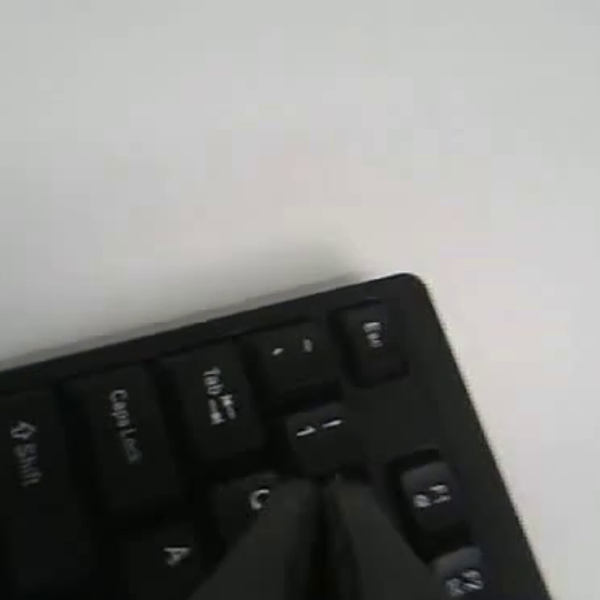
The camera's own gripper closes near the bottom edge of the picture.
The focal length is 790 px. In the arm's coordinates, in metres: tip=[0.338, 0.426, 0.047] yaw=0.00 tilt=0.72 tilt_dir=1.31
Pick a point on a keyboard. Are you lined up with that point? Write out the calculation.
Keyboard: pixel (4, 525)
Going straight down, the gripper lands at: (250, 592)
Offset right in the image ≈ -0.050 m
Offset up in the image ≈ 0.011 m
Image right, in the arm's axes = (cos(yaw), sin(yaw)) = (cos(0.00), sin(0.00)) = (1.000, 0.000)
Image up, in the arm's axes = (-sin(yaw), cos(yaw)) = (0.000, 1.000)
Move = offset right × image right + offset up × image up = -0.050 × (1.000, 0.000) + 0.011 × (0.000, 1.000) = (-0.050, 0.011) m
New position = tip + move = (0.338, 0.426) + (-0.050, 0.011) = (0.288, 0.437) m
Length of the move = √((-0.050)² + 0.011²) = 0.051 m
Lined up (within 0.02 m)? 0.051 ≥ 0.02, so no
